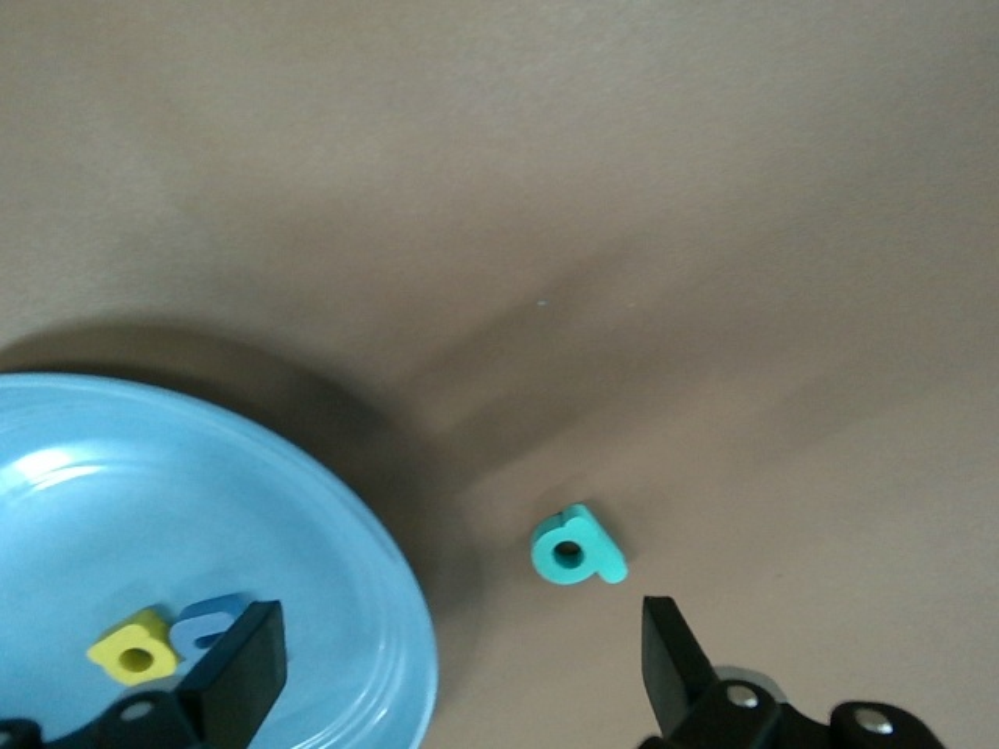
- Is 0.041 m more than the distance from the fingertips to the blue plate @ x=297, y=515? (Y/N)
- N.
